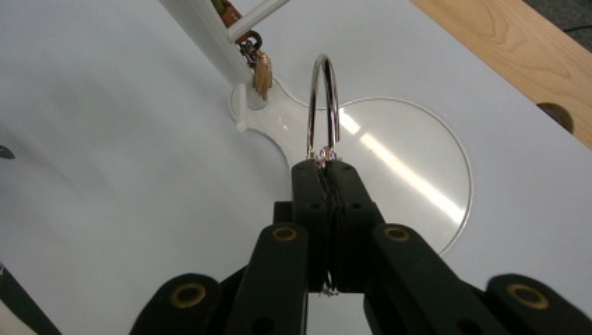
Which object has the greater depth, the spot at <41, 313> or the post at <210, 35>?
the spot at <41, 313>
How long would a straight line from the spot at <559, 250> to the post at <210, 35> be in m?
0.344 meters
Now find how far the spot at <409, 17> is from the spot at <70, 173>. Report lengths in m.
0.396 meters
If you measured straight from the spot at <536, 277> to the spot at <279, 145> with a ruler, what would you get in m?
0.268 meters
